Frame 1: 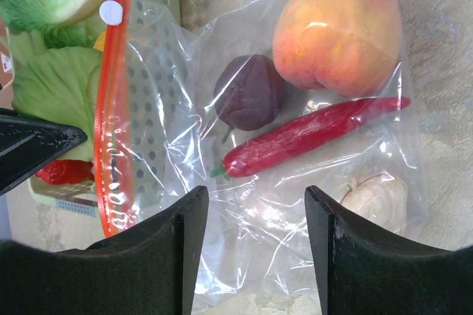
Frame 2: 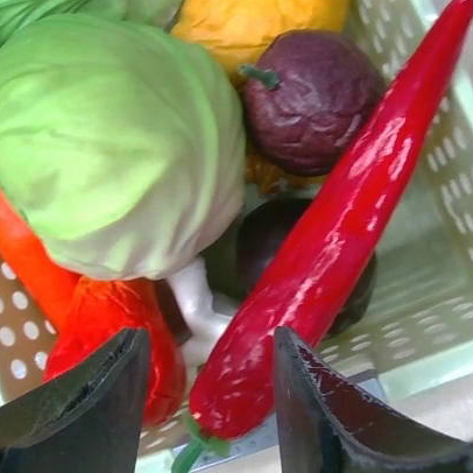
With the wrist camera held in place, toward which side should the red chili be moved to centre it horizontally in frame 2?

left

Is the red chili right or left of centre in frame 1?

right

